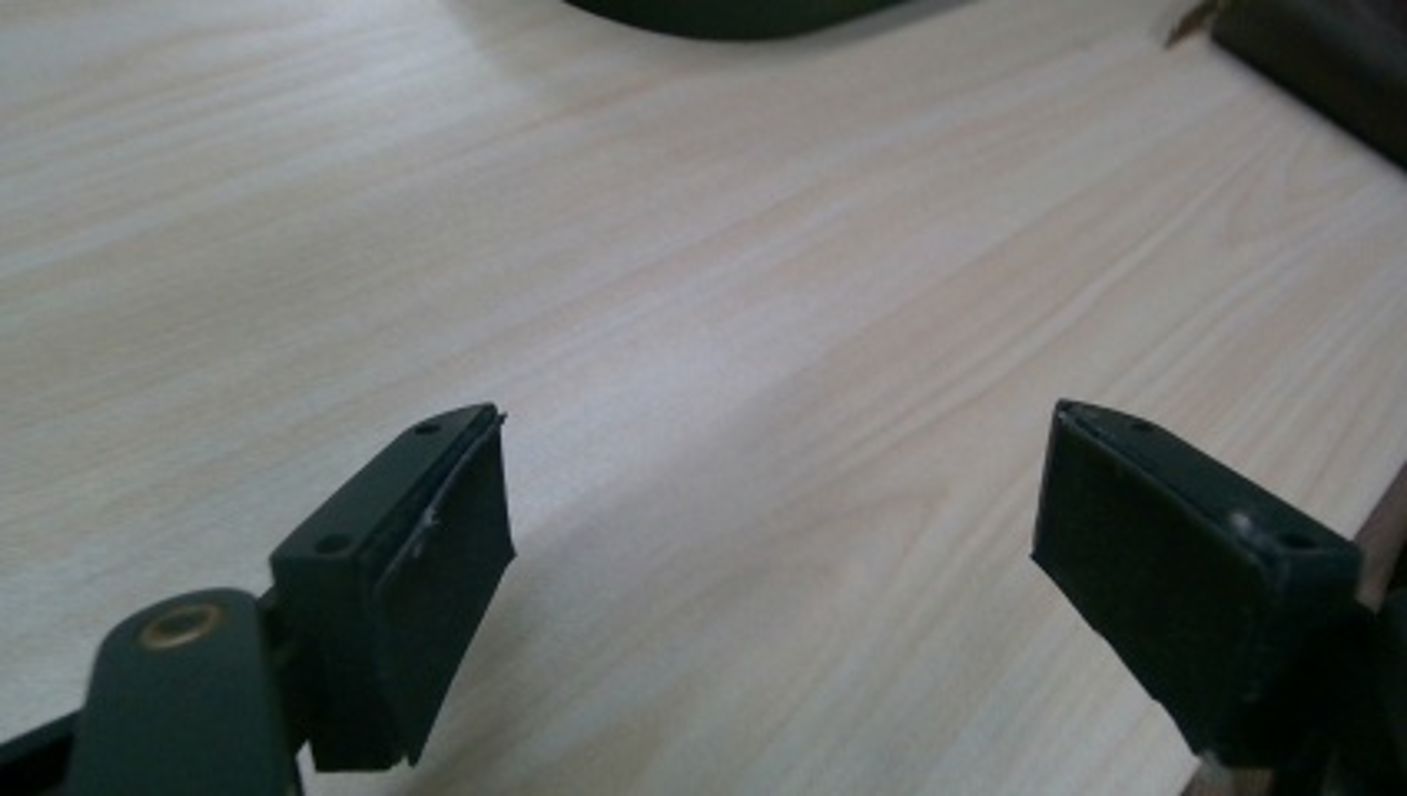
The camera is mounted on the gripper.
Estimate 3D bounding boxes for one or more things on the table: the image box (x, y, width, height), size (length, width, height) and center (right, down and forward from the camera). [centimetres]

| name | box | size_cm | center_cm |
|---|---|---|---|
| dark green object | [1032, 401, 332, 365] | [4.7, 1.0, 7.2] | [5.6, 2.8, 10.7] |

